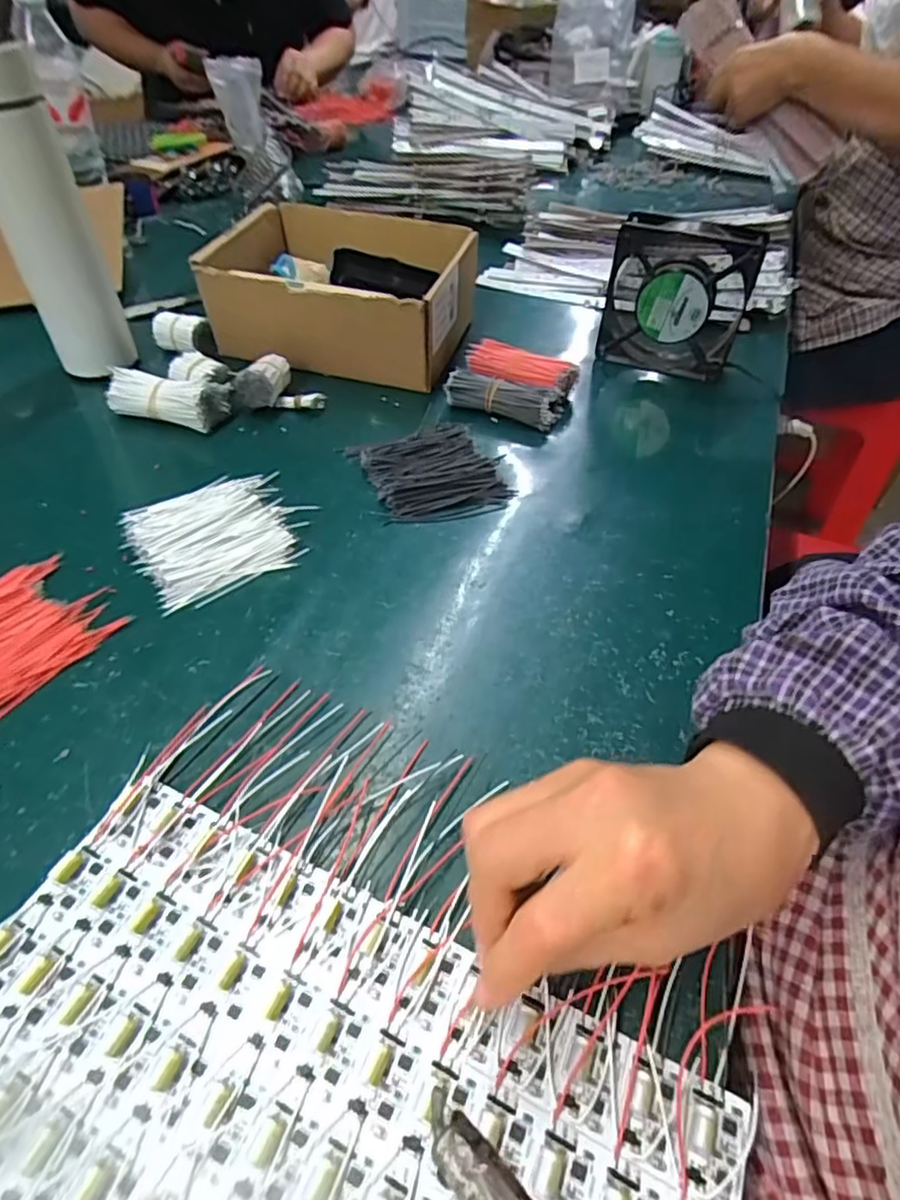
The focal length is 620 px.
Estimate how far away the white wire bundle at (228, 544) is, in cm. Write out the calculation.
Edge pixels: (137, 569), (314, 507)
Real size ≈ 13.0 cm
Size in pixels = √((314 − 137)² + (569 − 507)²) = 188 px
Depth = focal length × real size / size in pixels = 620 × 13.0 / 188 = 42.9 cm
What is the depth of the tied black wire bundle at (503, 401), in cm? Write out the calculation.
Edge pixels: (445, 383), (562, 415)
Real size ≈ 10.5 cm
Size in pixels = √((562 − 445)² + (415 − 383)²) = 121 px
Depth = focal length × real size / size in pixels = 620 × 10.5 / 121 = 53.8 cm
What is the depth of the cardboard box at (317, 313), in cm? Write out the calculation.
Edge pixels: (192, 272), (474, 313)
Real size ≈ 27.2 cm
Size in pixels = √((474 − 192)² + (313 − 272)²) = 285 px
Depth = focal length × real size / size in pixels = 620 × 27.2 / 285 = 59.2 cm
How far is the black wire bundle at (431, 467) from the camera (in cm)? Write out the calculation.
Edge pixels: (348, 455), (514, 494)
Real size ≈ 13.2 cm
Size in pixels = √((514 − 348)² + (494 − 455)²) = 171 px
Depth = focal length × real size / size in pixels = 620 × 13.2 / 171 = 47.9 cm
